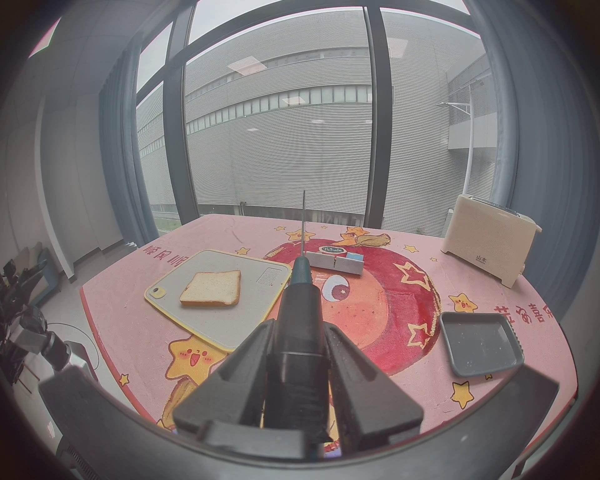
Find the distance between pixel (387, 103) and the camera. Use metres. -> 0.494 metres
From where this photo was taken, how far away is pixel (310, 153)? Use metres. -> 0.826 metres
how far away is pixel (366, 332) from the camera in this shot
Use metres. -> 0.188 metres
